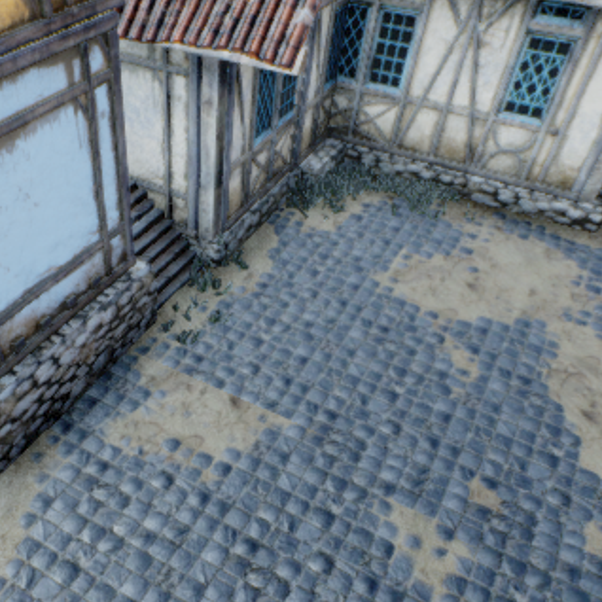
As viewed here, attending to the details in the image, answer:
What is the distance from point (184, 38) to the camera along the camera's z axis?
7.91 m

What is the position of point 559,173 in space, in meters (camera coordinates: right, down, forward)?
(4.37, -2.07, 12.13)

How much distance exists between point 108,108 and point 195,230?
127 inches

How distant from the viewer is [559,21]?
1105cm

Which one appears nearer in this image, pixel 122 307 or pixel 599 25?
pixel 122 307

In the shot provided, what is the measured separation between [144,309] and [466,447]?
459 cm

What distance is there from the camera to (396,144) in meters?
12.9

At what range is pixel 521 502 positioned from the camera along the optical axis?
283 inches

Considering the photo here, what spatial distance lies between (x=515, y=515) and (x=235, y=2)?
269 inches

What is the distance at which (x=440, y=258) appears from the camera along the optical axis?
36.2 feet

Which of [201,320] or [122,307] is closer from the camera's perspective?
[122,307]

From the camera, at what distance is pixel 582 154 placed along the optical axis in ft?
38.9

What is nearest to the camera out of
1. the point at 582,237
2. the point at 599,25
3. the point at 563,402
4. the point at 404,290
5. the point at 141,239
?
the point at 563,402

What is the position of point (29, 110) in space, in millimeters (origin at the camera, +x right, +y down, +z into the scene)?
(-2549, -1743, 5645)

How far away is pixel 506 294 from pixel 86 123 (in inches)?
274

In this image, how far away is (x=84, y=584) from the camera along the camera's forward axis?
5.50 meters

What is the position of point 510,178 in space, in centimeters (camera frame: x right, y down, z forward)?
(366, -207, 1244)

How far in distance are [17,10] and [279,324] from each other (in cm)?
519

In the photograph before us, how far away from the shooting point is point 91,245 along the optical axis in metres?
7.21

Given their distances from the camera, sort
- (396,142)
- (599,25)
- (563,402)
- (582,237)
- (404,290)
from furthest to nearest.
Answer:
(396,142)
(582,237)
(599,25)
(404,290)
(563,402)

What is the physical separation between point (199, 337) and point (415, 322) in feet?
10.7

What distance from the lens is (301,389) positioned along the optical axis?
8.15 meters

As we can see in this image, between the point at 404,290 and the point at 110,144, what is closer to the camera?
the point at 110,144
